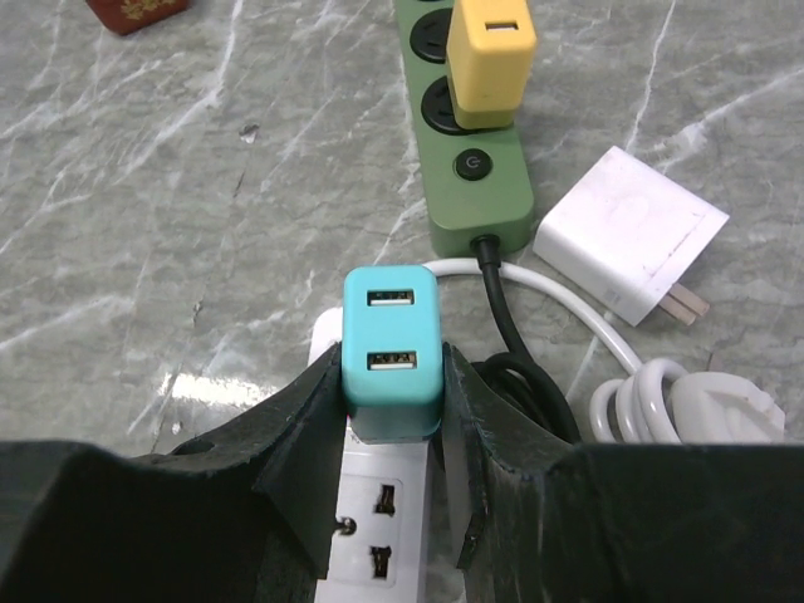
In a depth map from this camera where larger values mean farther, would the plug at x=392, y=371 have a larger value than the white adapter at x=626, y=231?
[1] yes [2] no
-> [2]
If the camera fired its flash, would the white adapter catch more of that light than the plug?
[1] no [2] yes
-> [1]
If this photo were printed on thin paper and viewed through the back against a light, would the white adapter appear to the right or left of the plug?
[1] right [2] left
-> [2]
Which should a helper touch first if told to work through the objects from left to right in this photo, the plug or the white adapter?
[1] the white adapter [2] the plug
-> [2]
